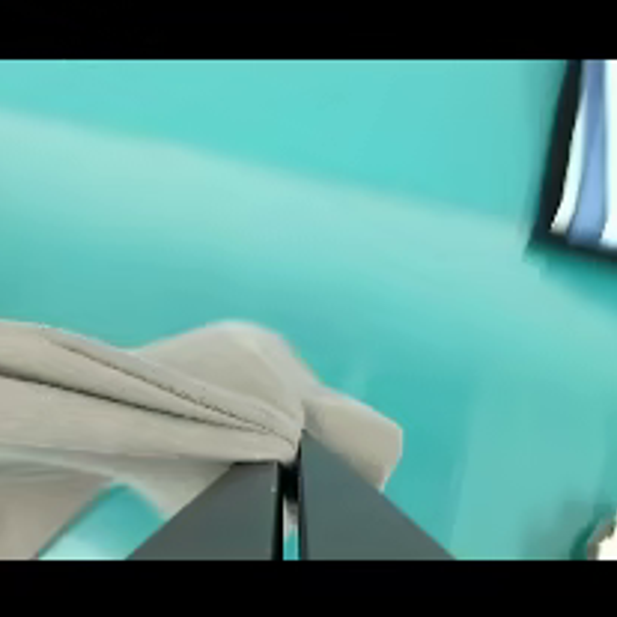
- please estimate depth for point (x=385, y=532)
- Around 11.0 centimetres
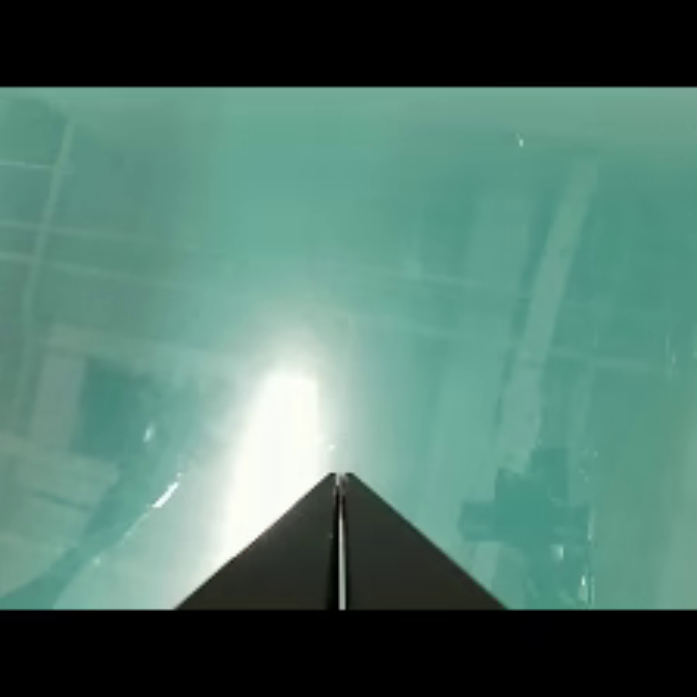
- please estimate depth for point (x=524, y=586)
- Around 38.8 centimetres
